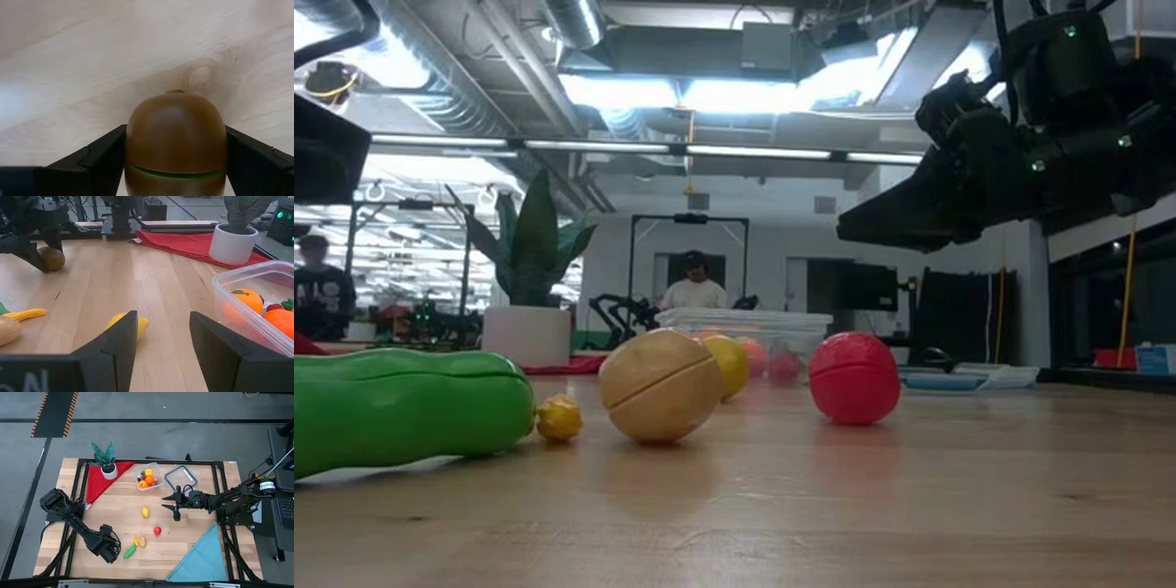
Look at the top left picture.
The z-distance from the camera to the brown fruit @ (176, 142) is 0.075 meters.
